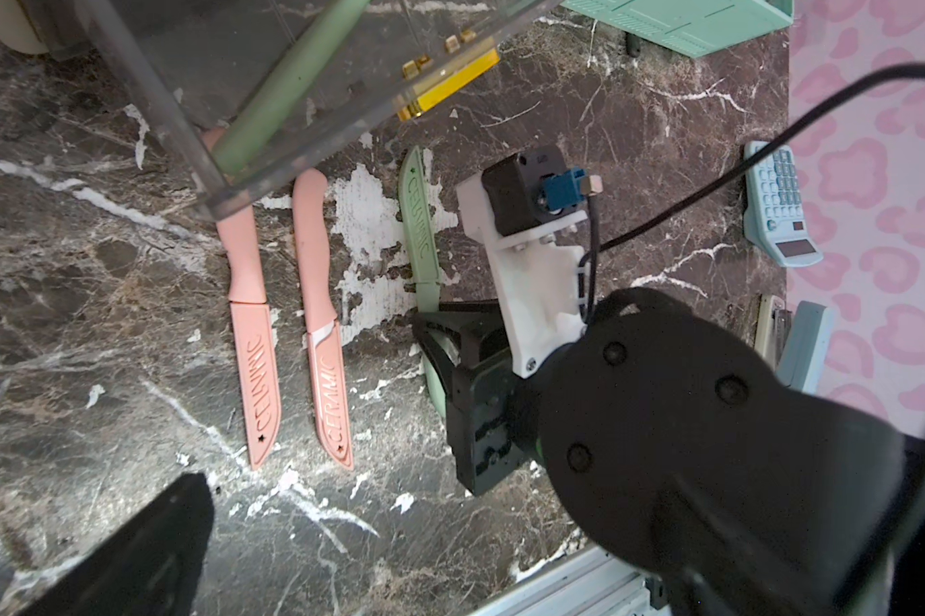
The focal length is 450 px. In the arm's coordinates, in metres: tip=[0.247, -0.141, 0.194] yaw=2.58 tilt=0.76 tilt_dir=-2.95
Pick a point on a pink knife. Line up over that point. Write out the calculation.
Pink knife: pixel (307, 191)
Spot straight below the gripper: (242, 351)
Offset right in the image ~ 0.035 m
Offset up in the image ~ 0.081 m
Image right, in the arm's axes = (cos(yaw), sin(yaw)) = (cos(2.58), sin(2.58)) = (-0.846, 0.533)
Image up, in the arm's axes = (-sin(yaw), cos(yaw)) = (-0.533, -0.846)
Move = offset right * image right + offset up * image up = 0.035 * (-0.846, 0.533) + 0.081 * (-0.533, -0.846) = (-0.073, -0.050) m
Goal = tip + move = (0.247, -0.141) + (-0.073, -0.050) = (0.174, -0.191) m
Distance to move = sqrt((-0.073)**2 + (-0.050)**2) = 0.088 m
Lined up to begin with (within 0.02 m)? 0.088 >= 0.02, so no
